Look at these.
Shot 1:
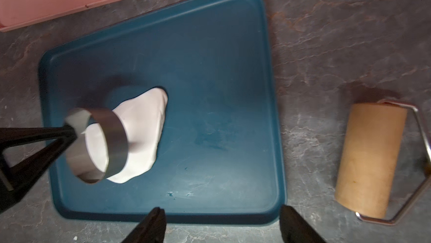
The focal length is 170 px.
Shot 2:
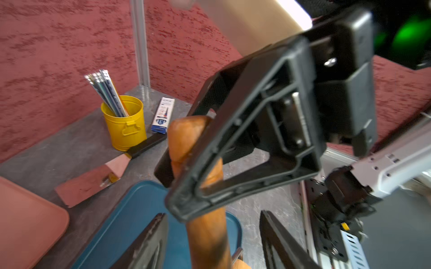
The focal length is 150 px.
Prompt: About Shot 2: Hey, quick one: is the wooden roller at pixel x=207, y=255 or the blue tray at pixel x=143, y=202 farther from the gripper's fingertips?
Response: the blue tray

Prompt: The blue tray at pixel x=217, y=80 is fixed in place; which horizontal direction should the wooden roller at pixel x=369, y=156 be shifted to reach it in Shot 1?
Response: left

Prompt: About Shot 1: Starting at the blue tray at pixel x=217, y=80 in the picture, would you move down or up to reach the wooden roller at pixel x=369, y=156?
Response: down

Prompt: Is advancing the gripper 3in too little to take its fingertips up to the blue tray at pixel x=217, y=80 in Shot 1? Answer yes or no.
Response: yes

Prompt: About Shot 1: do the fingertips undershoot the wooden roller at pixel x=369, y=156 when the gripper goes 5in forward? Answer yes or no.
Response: no

